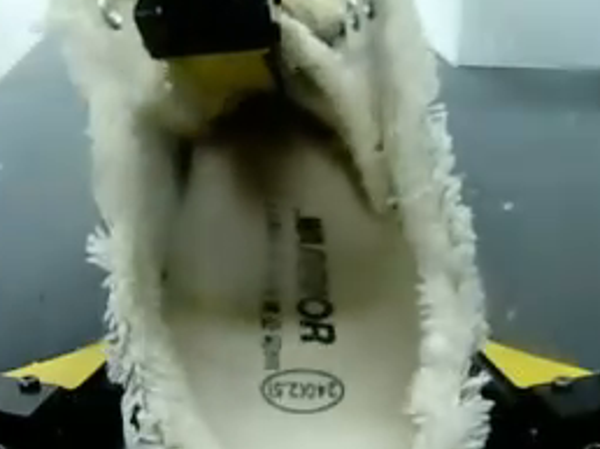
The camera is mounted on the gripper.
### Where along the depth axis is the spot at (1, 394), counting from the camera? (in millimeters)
73

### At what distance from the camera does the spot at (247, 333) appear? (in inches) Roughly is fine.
4

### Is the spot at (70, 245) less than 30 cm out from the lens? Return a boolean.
true

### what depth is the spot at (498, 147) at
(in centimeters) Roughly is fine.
24

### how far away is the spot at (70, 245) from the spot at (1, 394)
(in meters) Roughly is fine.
0.11

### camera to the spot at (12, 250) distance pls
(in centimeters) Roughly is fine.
17

